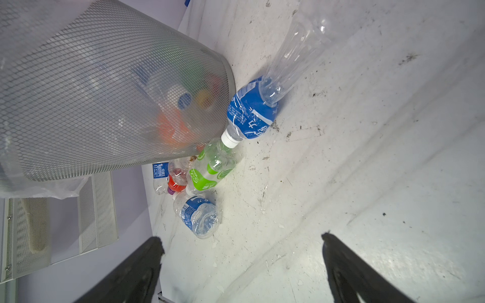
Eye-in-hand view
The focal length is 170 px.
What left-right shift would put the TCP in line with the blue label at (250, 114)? right 1.7 cm
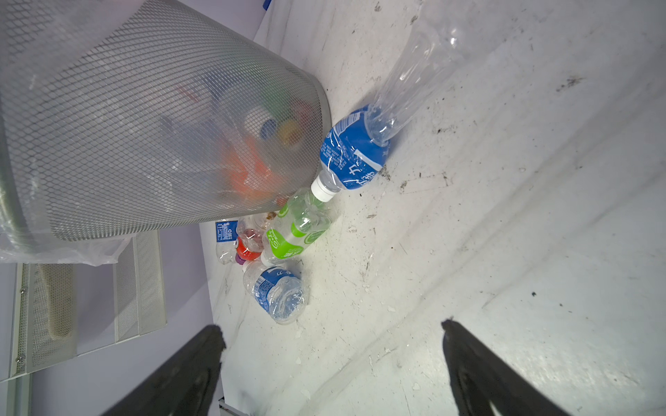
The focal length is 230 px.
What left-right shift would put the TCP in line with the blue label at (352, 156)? right 2.6 cm
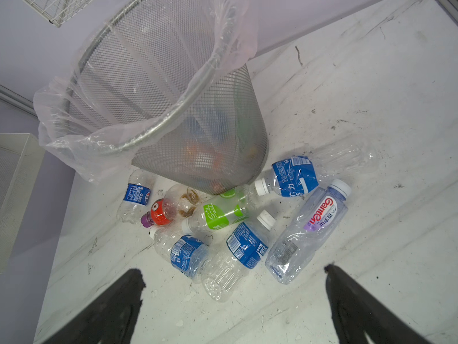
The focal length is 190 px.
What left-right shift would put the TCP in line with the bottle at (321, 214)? right 14.5 cm
